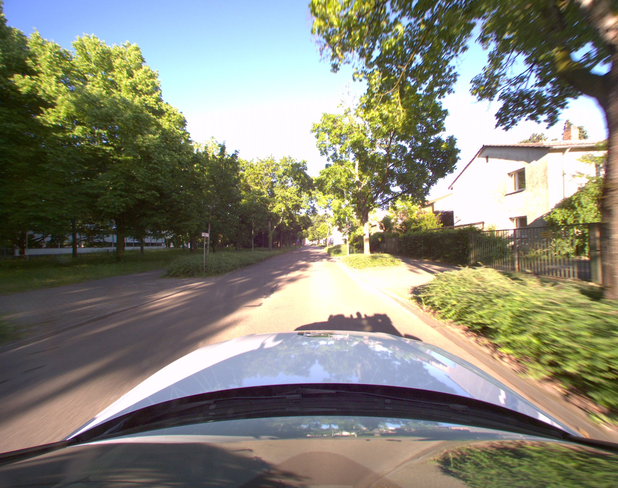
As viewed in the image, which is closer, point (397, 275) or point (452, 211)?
point (397, 275)

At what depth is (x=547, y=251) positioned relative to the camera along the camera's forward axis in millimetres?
12969

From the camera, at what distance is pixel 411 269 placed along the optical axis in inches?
454

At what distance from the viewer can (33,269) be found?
42.9 feet

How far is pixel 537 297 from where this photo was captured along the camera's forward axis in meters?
3.05

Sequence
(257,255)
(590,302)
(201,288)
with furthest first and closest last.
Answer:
(257,255)
(201,288)
(590,302)

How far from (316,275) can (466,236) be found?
7.83 m

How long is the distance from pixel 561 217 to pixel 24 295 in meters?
22.6

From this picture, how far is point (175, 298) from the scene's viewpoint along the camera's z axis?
23.8 ft

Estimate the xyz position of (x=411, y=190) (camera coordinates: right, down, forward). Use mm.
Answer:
(5507, -2871, 12924)

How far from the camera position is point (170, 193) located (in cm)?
1608

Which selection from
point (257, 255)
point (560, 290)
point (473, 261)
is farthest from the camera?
point (257, 255)

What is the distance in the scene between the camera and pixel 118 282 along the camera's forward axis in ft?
33.0

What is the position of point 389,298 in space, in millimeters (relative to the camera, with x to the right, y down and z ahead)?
(2125, 1529, 6453)

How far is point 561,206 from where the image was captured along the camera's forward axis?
1242 centimetres

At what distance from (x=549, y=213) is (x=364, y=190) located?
10.2 metres

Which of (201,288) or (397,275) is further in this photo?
(397,275)

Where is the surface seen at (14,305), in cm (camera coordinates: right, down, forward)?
(-818, 170, 633)

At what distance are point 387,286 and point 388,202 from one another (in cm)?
902

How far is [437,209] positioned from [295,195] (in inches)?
726

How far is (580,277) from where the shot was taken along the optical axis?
24.3 feet

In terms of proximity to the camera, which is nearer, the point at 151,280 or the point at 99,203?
the point at 151,280

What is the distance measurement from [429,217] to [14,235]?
31.5 meters
